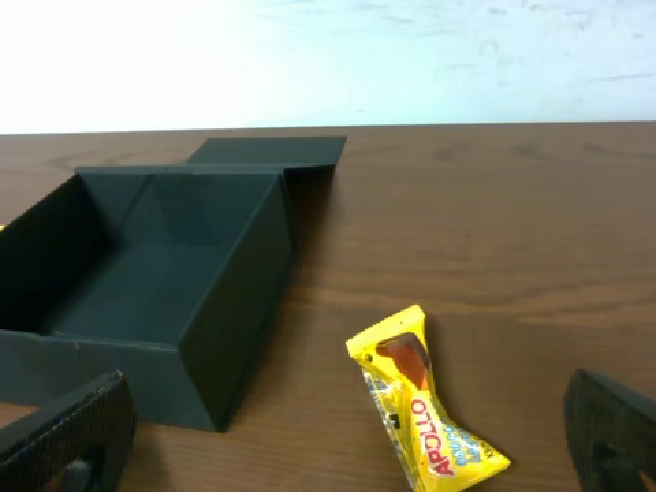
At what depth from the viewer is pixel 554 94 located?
553 mm

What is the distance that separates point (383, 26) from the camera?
0.553m

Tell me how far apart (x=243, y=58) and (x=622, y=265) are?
52.1 centimetres

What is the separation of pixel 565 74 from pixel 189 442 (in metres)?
0.571

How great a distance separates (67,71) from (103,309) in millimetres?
500

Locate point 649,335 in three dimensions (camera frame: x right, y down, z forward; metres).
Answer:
(0.214, 0.060, 0.285)

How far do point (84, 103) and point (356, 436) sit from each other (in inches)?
27.29

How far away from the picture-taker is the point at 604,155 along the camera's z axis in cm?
47.8

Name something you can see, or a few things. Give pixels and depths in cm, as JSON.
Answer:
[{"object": "yellow Apollo packet", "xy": [421, 409], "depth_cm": 22.8}]

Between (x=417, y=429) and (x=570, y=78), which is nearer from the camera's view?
(x=417, y=429)

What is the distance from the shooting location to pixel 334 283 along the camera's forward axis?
14.30 inches

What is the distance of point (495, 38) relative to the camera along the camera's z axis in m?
0.533

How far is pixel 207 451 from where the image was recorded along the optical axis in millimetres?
259

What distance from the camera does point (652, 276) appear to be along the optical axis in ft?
1.073

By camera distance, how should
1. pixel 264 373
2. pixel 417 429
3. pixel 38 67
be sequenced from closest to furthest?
pixel 417 429 < pixel 264 373 < pixel 38 67

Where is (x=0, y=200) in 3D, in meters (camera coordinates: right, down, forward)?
(-0.401, -0.056, 0.551)

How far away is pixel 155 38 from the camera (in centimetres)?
62.5

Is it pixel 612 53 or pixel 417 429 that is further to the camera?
pixel 612 53
